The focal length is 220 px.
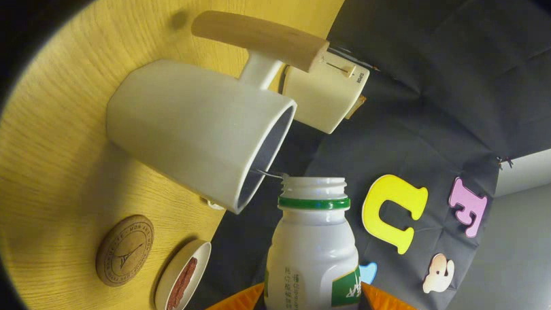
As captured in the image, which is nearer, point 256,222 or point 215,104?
point 215,104

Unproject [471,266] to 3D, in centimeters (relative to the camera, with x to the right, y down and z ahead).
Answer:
(103.7, 63.2, 69.7)

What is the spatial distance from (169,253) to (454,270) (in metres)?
1.20

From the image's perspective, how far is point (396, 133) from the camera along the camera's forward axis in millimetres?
885

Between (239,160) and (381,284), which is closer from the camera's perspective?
(239,160)

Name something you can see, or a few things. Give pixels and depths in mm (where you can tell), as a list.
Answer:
- white bottle (313, 284): 86 mm
- round coaster (124, 249)
- white cup (194, 128): 98 mm
- small dish (183, 279)
- wooden table (58, 168)

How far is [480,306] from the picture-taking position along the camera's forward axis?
0.52 meters

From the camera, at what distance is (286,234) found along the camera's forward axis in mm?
104

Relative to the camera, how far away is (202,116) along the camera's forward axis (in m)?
0.10

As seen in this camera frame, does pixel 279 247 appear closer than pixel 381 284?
Yes

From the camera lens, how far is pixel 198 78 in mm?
110

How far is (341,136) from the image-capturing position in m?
0.86

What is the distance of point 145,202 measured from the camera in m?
0.22

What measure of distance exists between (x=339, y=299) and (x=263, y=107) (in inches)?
4.43

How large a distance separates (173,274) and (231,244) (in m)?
0.48

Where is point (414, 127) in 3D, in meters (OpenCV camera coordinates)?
(0.636, -0.180, 0.902)

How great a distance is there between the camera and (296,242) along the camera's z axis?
3.87 inches

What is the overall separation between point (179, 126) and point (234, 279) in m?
0.77
